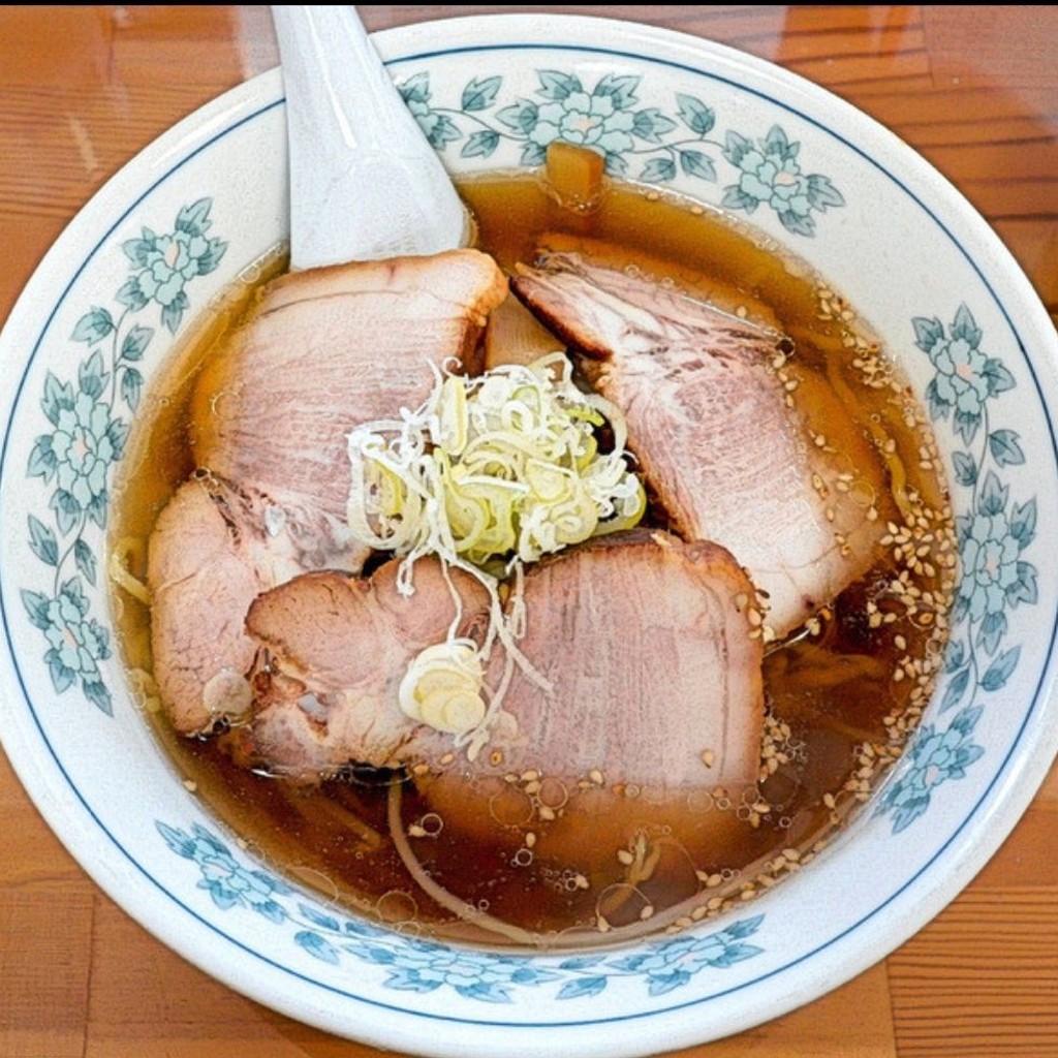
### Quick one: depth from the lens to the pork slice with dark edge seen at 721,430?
40.5 cm

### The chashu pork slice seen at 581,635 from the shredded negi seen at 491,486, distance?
3.4 cm

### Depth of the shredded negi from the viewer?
37.6 cm

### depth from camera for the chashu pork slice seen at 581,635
37.9 cm

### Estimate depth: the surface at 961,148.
46.6 cm

